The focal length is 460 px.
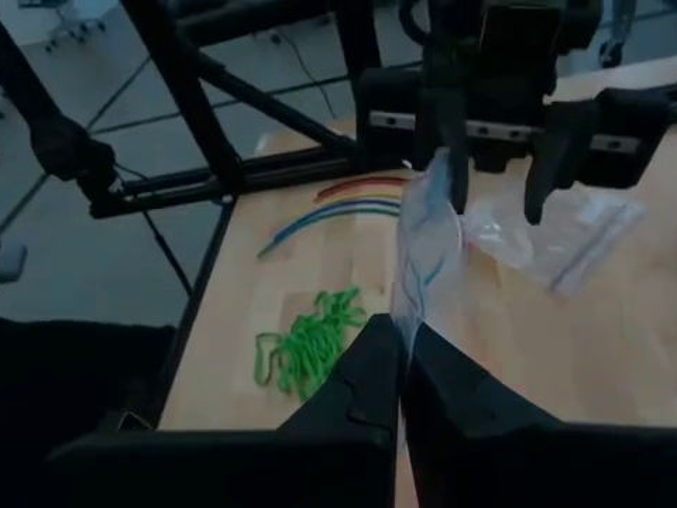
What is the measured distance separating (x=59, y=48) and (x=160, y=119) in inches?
108.08

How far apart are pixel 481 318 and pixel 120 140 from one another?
2.80 metres

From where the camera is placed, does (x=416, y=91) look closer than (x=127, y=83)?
Yes

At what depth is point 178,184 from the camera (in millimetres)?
803

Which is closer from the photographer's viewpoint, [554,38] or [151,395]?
[554,38]

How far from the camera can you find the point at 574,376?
412 millimetres

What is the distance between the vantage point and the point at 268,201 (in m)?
0.73

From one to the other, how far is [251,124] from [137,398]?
6.485 feet

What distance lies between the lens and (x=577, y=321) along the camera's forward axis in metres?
0.45

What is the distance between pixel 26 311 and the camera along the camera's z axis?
1.83 meters

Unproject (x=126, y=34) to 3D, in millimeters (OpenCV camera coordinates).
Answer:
(-2024, -2093, 4386)

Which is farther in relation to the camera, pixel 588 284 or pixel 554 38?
pixel 588 284

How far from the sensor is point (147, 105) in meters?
3.03

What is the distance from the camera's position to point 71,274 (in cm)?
194.0

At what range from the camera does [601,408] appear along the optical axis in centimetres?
38.7

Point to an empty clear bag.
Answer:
[556,232]

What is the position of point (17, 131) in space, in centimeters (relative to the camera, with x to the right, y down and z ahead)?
(-230.4, -87.6, 331.1)

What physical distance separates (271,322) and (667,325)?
414 mm
